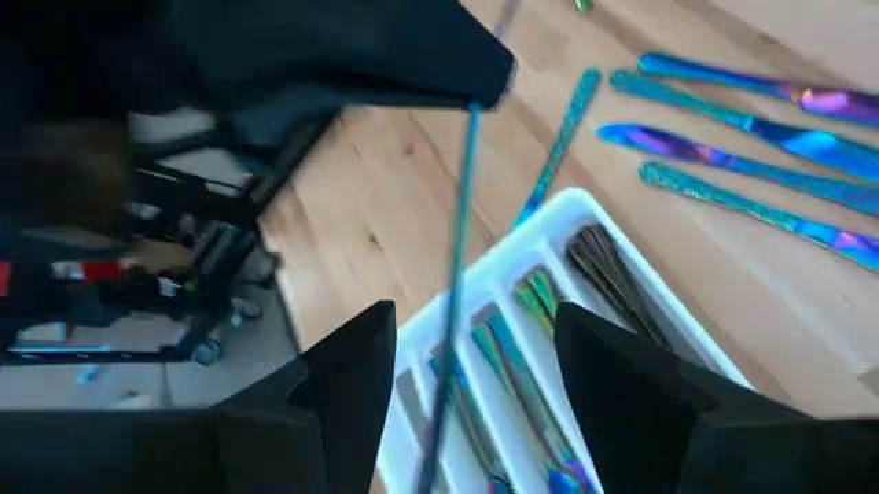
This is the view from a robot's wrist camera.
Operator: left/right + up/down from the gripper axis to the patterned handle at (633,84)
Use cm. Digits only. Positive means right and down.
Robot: 16.1, -5.1
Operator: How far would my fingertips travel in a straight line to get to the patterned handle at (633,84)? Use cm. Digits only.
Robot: 36.1
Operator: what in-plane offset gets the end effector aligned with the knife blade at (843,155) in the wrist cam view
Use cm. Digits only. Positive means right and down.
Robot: 26.0, -0.8
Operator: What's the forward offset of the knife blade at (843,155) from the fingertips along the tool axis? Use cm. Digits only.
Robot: 20.2
